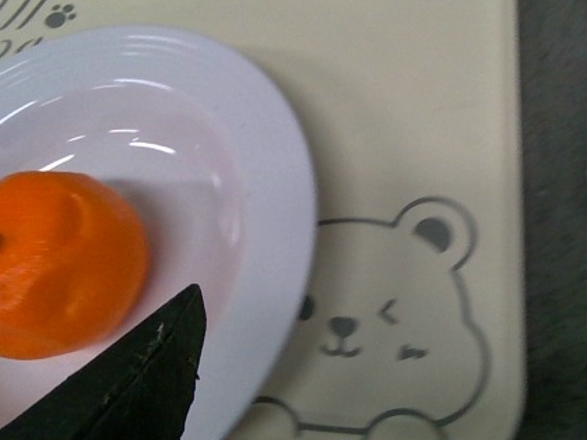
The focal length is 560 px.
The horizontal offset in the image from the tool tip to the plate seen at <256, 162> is 58 mm left.
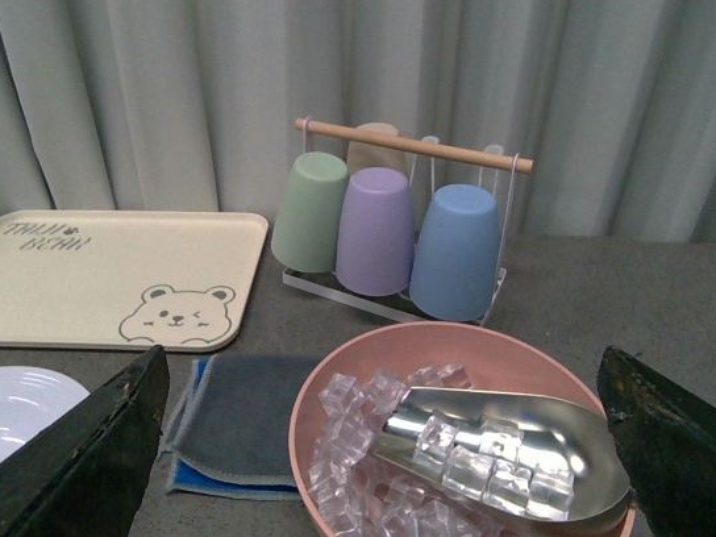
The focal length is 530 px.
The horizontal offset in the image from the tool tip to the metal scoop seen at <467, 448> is 76 mm right.
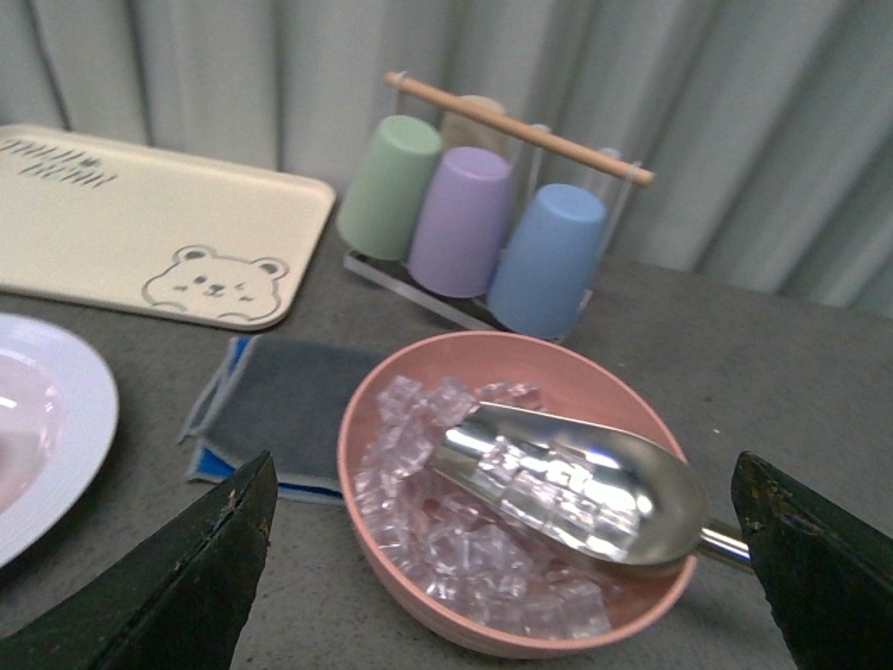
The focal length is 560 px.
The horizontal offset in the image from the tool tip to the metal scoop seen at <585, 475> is 69 mm right.
